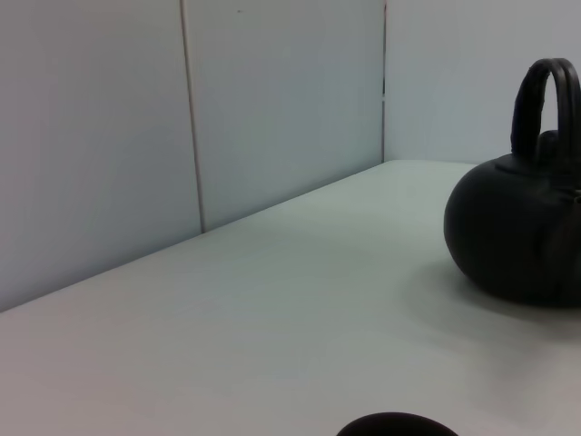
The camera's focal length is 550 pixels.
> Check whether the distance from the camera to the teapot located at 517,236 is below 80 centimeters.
yes
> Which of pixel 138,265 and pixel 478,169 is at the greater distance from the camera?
pixel 138,265
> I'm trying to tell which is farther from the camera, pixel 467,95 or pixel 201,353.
pixel 467,95
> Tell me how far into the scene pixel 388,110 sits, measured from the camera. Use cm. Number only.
84.2
